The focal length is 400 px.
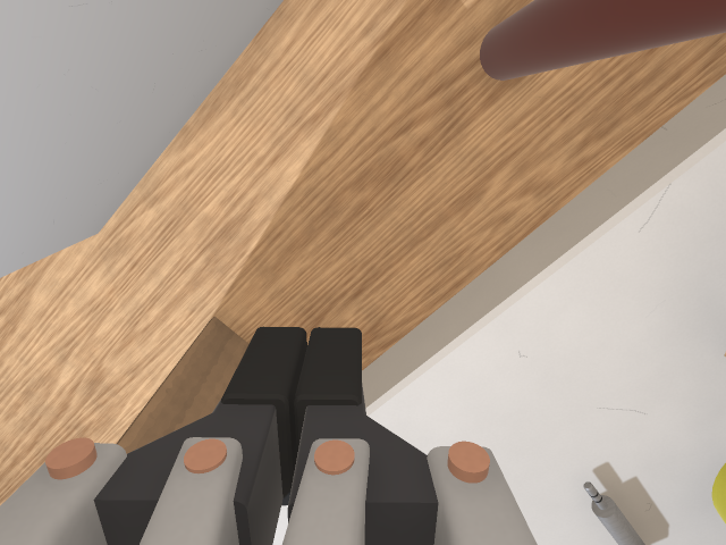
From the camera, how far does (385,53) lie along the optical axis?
2.325ft

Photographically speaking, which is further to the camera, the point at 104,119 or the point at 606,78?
the point at 606,78

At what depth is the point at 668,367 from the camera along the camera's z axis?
0.141 meters

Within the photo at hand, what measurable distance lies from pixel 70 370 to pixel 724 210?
1196mm

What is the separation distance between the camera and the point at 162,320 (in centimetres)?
91.3

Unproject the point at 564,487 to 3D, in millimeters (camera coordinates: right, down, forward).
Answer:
(81, 87, 163)

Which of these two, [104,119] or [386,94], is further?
[386,94]

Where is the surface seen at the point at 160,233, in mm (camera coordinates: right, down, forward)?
(-418, -81, 837)

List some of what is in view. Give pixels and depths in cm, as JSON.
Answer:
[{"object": "plug", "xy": [613, 518], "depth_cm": 15.7}]

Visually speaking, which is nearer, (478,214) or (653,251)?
(653,251)

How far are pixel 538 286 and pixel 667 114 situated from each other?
0.839 m

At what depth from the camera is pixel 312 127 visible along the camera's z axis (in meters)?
0.756

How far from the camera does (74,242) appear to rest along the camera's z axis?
763 millimetres

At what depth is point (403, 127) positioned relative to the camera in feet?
2.472

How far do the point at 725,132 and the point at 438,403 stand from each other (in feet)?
0.393

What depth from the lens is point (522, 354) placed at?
0.460ft

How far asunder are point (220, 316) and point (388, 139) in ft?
1.727

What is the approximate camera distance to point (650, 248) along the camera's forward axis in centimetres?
12.5
